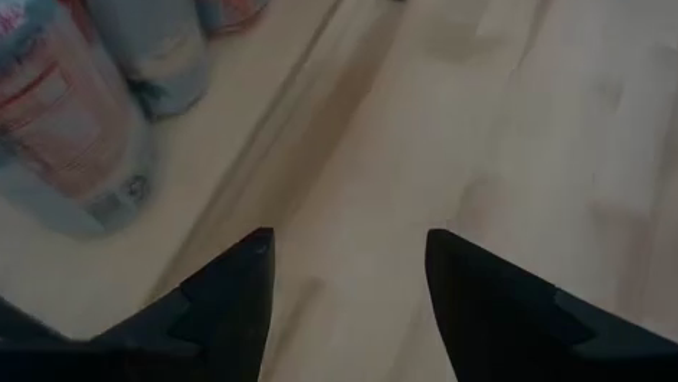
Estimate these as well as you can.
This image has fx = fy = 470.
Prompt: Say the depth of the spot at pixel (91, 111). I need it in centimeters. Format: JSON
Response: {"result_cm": 15.1}

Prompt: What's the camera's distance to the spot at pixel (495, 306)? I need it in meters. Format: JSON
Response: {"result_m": 0.077}

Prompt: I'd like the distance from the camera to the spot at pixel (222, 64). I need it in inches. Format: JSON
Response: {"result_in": 9.7}

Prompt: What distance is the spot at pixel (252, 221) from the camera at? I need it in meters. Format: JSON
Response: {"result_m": 0.366}

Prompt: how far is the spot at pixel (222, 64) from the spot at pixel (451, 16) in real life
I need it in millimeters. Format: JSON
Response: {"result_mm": 302}

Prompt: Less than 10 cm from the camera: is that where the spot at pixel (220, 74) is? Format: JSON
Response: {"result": false}

